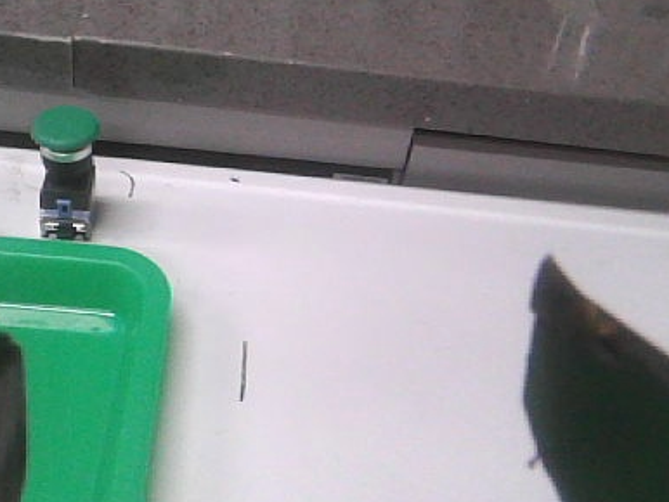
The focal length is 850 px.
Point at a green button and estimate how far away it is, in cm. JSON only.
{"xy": [61, 128], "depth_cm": 48.3}
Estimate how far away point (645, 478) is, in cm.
8.4
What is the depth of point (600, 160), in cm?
57.5
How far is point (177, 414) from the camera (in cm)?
42.6
